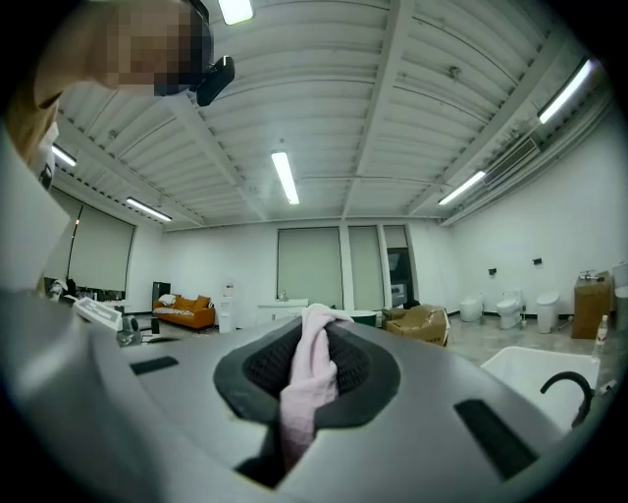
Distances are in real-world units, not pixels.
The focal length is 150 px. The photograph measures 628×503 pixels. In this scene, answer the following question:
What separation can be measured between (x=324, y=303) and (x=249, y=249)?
7.162ft

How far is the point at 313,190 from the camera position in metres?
2.63

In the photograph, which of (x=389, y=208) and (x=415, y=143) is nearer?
(x=415, y=143)

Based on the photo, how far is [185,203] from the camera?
8.600 feet

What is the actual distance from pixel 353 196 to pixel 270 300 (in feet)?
9.12

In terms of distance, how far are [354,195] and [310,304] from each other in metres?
2.51

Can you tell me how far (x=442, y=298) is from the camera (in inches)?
114.70

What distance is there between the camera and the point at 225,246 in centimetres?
345.9

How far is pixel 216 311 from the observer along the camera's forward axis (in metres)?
3.06

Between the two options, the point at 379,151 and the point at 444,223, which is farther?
the point at 444,223

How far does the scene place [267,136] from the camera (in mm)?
1484

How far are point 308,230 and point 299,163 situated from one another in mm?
1826

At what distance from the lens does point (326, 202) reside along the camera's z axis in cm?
309.2

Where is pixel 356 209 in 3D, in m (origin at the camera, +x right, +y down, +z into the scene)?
(0.995, -0.840, 3.341)

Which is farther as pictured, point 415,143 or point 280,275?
point 280,275

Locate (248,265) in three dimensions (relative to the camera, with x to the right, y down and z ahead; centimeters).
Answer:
(-155.8, 47.9, 333.8)

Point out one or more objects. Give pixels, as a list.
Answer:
- pink cloth (309,377)

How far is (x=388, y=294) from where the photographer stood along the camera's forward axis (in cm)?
309.0
